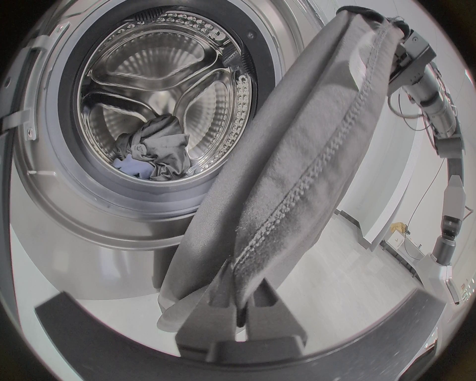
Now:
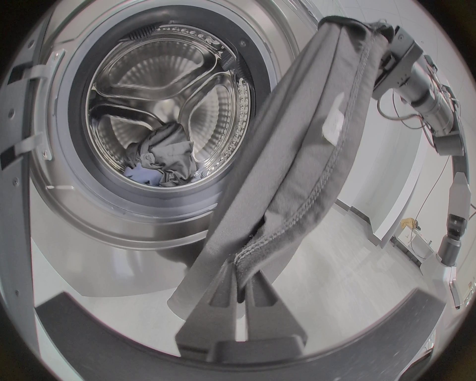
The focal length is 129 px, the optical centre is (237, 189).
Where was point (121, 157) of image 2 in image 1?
[111, 150]
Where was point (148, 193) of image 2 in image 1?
[137, 186]
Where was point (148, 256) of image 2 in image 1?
[135, 257]
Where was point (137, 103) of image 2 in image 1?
[133, 93]
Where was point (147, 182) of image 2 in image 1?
[137, 175]
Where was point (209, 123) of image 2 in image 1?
[204, 120]
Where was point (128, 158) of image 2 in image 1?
[118, 148]
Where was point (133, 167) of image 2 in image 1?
[123, 158]
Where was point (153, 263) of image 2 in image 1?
[140, 264]
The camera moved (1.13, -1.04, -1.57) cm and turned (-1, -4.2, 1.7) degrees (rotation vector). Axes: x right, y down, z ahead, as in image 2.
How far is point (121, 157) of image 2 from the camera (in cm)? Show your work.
Match in image 1: (111, 150)
Lens distortion: too large to triangulate
Depth by eye: about 23.8 cm
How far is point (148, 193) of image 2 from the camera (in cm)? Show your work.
Match in image 1: (137, 186)
Lens distortion: too large to triangulate
Depth by eye: about 21.1 cm
